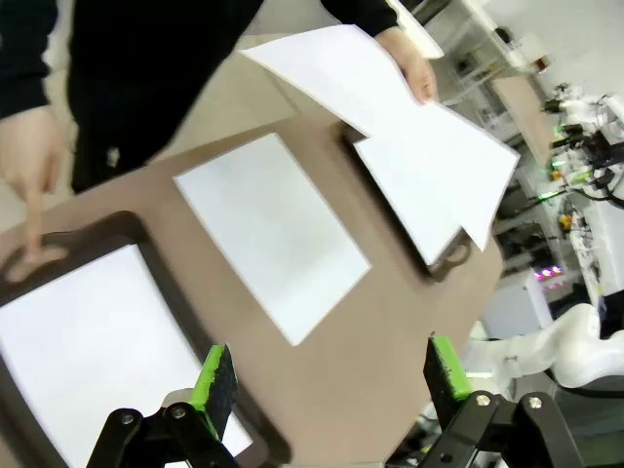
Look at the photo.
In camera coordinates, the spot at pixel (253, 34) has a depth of 197.7 cm.
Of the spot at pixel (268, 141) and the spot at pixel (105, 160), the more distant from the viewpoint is the spot at pixel (105, 160).
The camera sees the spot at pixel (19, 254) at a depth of 31.5 cm.
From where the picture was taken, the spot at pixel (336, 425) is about 48.2 cm away.
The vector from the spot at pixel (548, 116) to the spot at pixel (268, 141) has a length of 290.2 cm.
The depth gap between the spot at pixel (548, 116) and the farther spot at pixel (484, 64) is 115.9 cm.
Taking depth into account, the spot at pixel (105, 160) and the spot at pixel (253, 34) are 165.3 cm apart.
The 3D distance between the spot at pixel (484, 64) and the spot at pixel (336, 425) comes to 439.5 cm.
